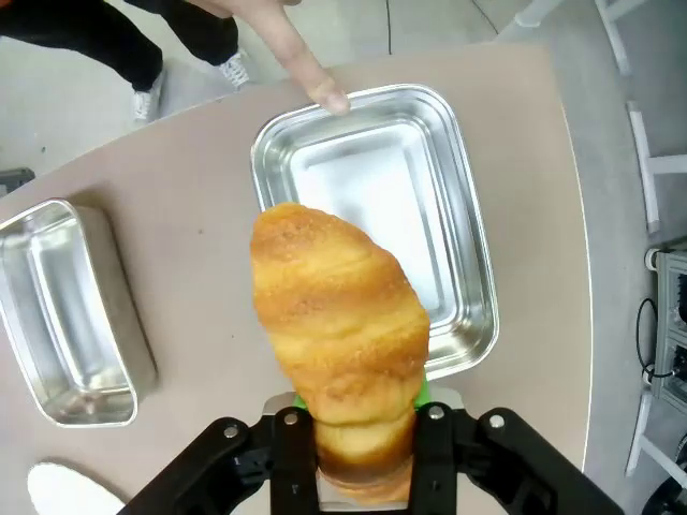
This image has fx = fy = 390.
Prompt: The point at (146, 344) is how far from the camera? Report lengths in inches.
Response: The depth is 11.7 in.

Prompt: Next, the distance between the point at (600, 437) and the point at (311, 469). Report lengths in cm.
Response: Roughly 171.8 cm.

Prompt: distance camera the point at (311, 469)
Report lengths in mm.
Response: It's about 84 mm away.

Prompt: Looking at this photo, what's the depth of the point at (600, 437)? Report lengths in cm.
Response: Close to 124.8 cm.

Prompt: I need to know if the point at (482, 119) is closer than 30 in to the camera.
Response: yes

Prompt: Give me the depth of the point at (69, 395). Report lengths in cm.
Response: Looks like 29.0 cm.

